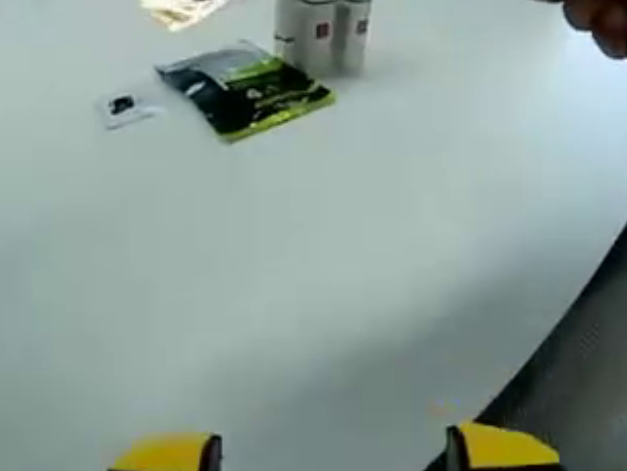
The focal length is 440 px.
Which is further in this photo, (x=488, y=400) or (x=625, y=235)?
(x=625, y=235)

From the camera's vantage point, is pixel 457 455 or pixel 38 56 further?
pixel 38 56

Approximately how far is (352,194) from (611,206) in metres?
0.239

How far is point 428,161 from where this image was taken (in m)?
0.332

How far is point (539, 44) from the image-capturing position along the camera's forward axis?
1.938ft

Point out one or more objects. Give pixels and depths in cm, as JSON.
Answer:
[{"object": "white table", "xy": [247, 276], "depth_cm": 24.8}, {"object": "green-and-black sachet", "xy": [247, 91], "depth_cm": 37.0}]

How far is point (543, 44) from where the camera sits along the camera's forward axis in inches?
23.34

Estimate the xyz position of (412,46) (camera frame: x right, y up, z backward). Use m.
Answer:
(0.120, 0.235, -0.493)

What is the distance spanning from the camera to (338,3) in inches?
14.23

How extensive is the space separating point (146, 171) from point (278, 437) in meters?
0.211

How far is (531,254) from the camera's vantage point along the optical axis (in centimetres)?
27.5

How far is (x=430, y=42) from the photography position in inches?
20.19

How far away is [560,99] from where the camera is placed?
0.451 m

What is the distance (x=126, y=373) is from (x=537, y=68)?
0.588 metres

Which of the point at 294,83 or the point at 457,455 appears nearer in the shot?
the point at 457,455

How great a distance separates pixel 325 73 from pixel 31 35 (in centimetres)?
45.8

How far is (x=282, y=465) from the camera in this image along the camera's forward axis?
17.8 centimetres

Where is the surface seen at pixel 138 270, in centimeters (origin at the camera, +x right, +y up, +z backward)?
(-10.4, -2.1, -24.4)
